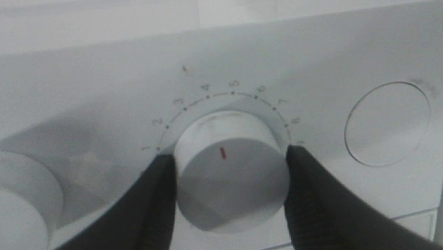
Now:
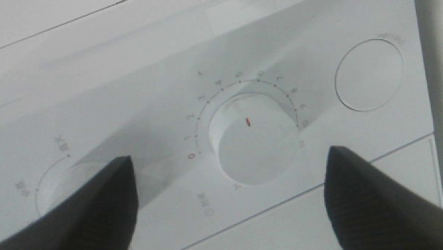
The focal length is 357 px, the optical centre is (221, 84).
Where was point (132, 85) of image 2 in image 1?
[89, 63]
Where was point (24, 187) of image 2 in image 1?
out of view
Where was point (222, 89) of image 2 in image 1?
[208, 97]
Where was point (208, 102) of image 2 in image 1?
[184, 109]
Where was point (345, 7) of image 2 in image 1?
[384, 34]
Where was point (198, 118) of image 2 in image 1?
[167, 128]
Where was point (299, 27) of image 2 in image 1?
[323, 44]
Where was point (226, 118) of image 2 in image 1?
[203, 137]
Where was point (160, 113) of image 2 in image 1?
[117, 109]
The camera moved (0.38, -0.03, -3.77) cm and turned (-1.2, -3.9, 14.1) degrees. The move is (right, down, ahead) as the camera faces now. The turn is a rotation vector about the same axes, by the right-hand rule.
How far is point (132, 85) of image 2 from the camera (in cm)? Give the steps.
Match in image 1: (89, 63)
Lens distortion: small
With the camera's turn undone = (89, 63) rotated by (1.2, 3.9, -14.1) degrees = (114, 85)
Parallax in x = 114 - 132 = -18 px
Pixels from centre = 114 - 221 = -107 px
Depth = (focal length * move right - pixels from centre * move ahead) / parallax = (357 * 0.38 - (-107) * (-3.77)) / (-18) = (135.66 - 403.39) / (-18) = -267.73 / (-18) = 14.9 cm
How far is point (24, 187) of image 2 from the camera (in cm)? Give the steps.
Match in image 1: out of view, so can't triangulate
Depth by eye ~ 15.2 cm
